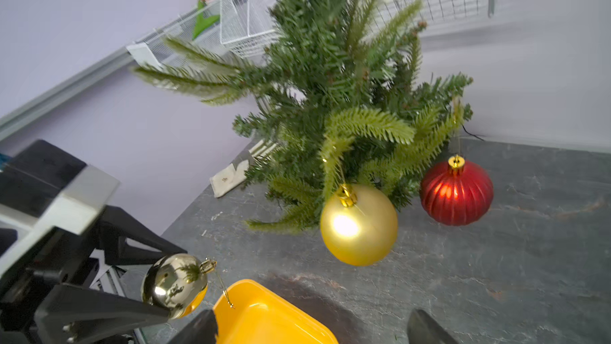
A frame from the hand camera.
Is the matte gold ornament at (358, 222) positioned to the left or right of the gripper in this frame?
right

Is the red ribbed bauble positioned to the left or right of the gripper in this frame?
right

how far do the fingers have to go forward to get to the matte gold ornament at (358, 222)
around 57 mm

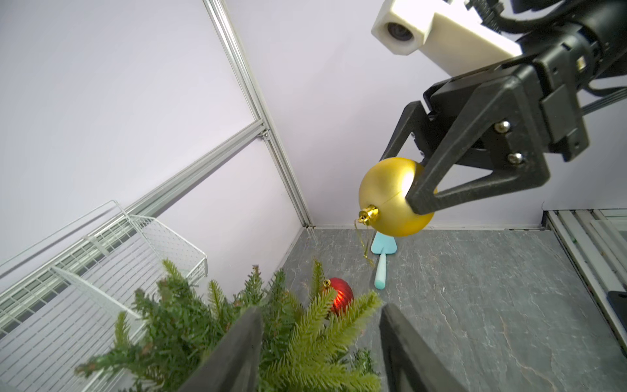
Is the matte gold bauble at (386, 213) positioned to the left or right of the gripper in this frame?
right

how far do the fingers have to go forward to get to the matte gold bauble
around 51 mm

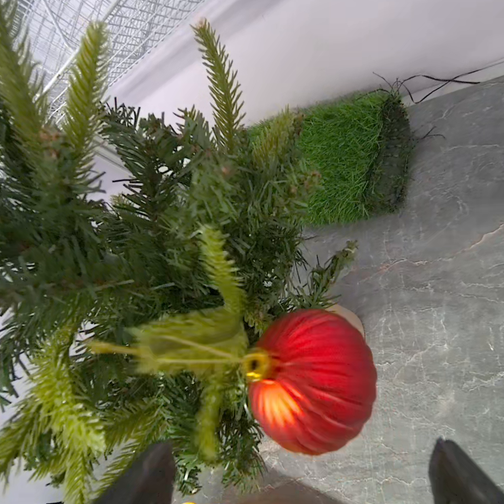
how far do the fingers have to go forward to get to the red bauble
around 36 mm

